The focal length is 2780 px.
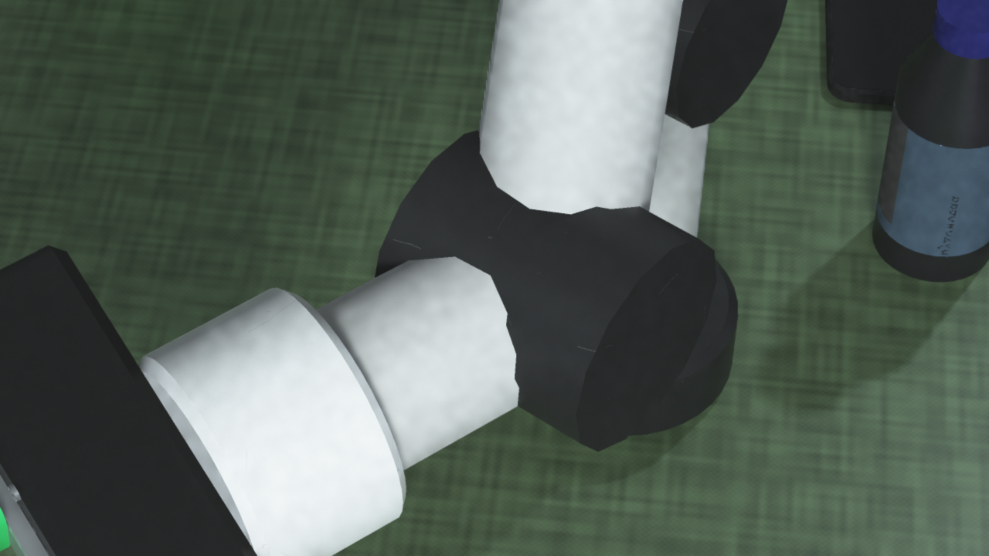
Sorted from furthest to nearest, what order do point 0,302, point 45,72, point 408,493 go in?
point 45,72 → point 408,493 → point 0,302

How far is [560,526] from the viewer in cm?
104.4

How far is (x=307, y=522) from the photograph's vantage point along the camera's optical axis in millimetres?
757

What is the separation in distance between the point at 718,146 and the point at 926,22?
0.122 m

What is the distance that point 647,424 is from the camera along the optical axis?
42.02 inches

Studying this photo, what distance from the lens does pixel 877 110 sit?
3.972ft

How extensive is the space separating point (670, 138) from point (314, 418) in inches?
10.84

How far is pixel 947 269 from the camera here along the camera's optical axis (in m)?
1.133

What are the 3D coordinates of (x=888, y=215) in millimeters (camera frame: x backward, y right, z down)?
(-1130, 160, -26)

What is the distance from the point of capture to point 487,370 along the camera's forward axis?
30.77 inches

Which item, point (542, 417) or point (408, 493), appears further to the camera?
point (408, 493)

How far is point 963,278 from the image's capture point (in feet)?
3.739

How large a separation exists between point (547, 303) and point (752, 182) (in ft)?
1.359

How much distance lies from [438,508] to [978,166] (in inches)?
9.94

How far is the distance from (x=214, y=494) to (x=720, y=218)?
1.461 ft

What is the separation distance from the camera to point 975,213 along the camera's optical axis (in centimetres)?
111.2

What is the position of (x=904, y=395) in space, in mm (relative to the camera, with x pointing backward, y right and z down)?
(-1094, 161, 46)

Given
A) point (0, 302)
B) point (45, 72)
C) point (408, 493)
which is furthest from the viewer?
point (45, 72)

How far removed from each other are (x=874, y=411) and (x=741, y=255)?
0.097 metres

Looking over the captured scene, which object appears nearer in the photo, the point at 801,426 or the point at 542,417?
the point at 542,417

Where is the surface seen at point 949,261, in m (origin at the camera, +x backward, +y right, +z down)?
(-1.130, 0.185, -0.007)

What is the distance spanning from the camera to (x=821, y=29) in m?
1.248

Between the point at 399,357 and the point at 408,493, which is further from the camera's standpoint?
the point at 408,493
